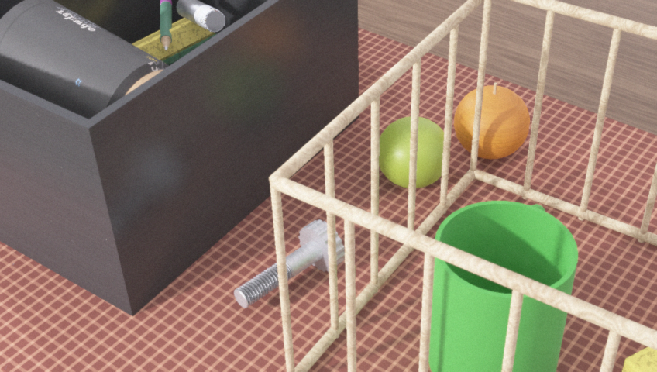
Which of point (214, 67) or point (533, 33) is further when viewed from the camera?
point (533, 33)

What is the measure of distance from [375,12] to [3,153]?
7.100 ft

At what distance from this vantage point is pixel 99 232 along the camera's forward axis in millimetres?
643

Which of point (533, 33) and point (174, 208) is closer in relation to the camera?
point (174, 208)

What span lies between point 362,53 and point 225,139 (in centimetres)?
29.6

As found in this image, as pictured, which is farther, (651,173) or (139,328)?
(651,173)

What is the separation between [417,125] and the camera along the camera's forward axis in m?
0.653

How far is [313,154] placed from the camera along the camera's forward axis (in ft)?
1.762

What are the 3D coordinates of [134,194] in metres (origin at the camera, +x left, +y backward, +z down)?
(0.132, -0.637, 0.006)

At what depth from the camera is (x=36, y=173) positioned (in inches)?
25.60

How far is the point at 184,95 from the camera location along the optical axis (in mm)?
644

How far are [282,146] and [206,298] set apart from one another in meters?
0.151

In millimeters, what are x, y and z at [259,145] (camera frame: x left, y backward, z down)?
(55, -745, -32)

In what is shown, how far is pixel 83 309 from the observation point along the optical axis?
2.270 feet

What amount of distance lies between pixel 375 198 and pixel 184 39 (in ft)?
0.843

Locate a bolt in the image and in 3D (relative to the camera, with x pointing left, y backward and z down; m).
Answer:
(295, 263), at (0.024, -0.688, 0.057)

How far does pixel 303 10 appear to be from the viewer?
73.0cm

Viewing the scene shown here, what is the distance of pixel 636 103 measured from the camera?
2342 millimetres

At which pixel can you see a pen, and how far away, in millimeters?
[166, 23], 796 millimeters
